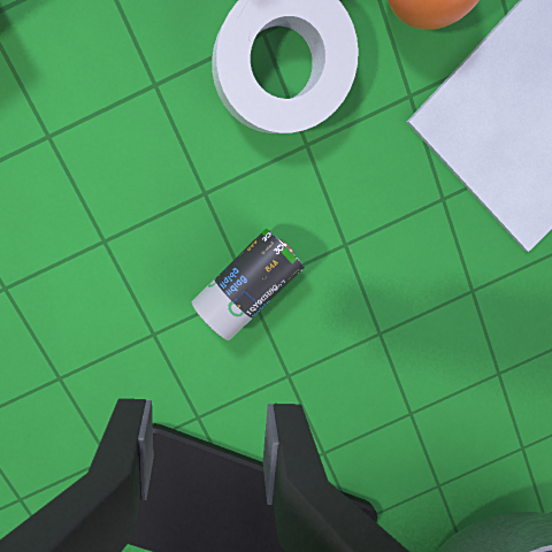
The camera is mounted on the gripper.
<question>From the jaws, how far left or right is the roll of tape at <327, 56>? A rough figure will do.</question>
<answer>Approximately 5 cm right.</answer>
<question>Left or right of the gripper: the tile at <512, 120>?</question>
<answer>My answer: right.</answer>
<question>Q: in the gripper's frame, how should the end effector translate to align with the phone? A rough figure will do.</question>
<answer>About 0 cm left and 12 cm down.</answer>
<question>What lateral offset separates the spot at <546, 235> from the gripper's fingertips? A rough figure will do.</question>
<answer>17 cm right, approximately.</answer>
